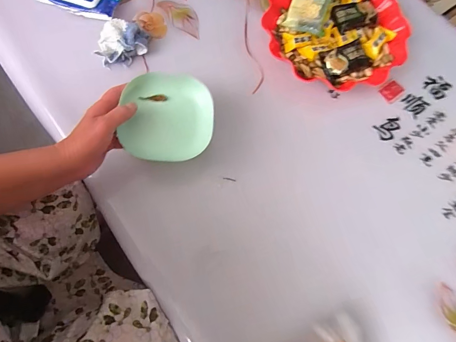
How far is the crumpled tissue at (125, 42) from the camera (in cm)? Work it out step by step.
Edges: (97, 42), (149, 42)
Physical size ≈ 8.8 cm
Size in the image = 149 - 97 = 52 px
Focal length ≈ 310 px
Distance = focal length × physical size / size in the image = 310 × 8.8 / 52 = 52.5 cm
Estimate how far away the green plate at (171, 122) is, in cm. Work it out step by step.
Edges: (117, 128), (214, 128)
Physical size ≈ 13.5 cm
Size in the image = 214 - 117 = 97 px
Distance = focal length × physical size / size in the image = 310 × 13.5 / 97 = 43.1 cm
